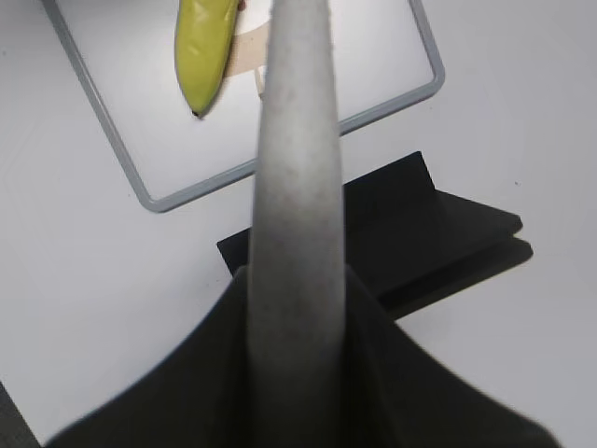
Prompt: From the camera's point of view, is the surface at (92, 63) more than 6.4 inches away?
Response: yes

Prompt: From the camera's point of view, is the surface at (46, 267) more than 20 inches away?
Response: no

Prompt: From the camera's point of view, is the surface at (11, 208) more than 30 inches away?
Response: no

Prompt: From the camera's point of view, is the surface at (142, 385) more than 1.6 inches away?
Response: yes

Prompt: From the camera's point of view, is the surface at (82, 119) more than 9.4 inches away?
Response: yes

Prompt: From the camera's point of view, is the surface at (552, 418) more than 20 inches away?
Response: no

